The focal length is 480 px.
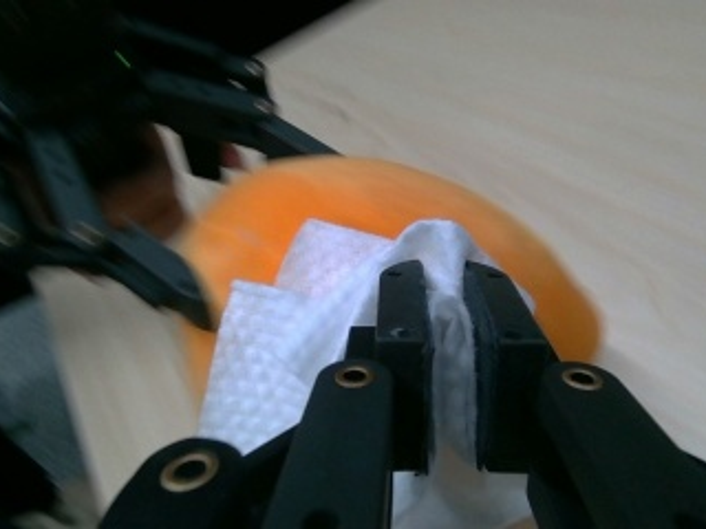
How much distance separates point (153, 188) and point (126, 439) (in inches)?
4.98

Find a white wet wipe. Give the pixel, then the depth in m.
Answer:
(301, 320), 0.111 m

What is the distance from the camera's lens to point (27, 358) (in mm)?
1403

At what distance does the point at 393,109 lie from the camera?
0.382 m

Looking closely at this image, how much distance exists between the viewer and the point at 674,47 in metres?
0.328

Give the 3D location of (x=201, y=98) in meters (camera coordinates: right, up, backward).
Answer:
(-0.056, 0.062, -0.184)

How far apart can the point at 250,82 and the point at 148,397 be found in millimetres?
169

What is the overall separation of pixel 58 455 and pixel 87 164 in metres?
1.207

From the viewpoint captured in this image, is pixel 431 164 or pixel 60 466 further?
pixel 60 466

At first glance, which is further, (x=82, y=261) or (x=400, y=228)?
(x=82, y=261)

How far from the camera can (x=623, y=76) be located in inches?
12.68

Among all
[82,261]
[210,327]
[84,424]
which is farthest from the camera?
[84,424]

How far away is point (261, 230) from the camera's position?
12.6 cm

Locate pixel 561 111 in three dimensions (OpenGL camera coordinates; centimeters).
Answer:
(14.3, 10.5, -31.6)

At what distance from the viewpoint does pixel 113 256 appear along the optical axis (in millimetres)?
150

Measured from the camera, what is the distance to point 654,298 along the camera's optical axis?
20.5 cm

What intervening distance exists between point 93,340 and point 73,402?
0.042 meters

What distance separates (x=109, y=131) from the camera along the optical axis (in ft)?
0.614
